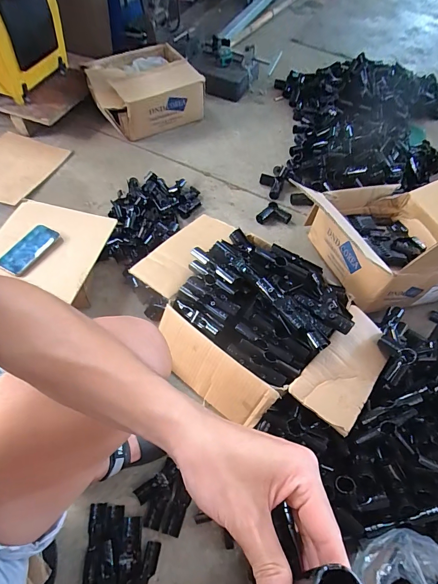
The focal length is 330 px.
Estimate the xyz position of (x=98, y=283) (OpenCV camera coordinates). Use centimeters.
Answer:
(-32.8, -1.1, 91.4)

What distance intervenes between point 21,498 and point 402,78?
1.855 m

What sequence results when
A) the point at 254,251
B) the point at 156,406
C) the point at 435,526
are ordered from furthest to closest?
1. the point at 254,251
2. the point at 435,526
3. the point at 156,406

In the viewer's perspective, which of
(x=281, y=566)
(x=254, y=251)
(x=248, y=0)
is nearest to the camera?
(x=281, y=566)

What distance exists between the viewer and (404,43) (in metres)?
1.926

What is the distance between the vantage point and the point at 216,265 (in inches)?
27.94

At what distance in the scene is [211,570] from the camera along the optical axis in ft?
1.746

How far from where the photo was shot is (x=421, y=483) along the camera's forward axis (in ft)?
1.799

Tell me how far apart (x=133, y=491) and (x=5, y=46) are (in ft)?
4.431

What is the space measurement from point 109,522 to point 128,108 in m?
1.203

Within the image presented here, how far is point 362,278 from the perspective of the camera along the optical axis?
2.691ft

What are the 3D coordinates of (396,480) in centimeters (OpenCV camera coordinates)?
(33.1, 35.6, 56.5)

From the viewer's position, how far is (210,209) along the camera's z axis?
1.081m

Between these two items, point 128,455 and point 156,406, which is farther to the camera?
point 128,455

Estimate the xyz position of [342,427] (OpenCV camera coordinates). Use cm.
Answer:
(23.2, 26.0, 58.5)

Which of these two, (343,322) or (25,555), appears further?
(343,322)

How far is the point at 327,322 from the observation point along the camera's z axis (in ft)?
2.166

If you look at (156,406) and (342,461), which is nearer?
(156,406)

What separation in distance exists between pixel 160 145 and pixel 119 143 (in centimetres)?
15.0

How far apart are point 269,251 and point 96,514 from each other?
25.54 inches

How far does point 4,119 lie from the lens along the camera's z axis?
1296 mm

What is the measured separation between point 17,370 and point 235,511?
0.682 ft

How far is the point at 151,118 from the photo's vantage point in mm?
1235
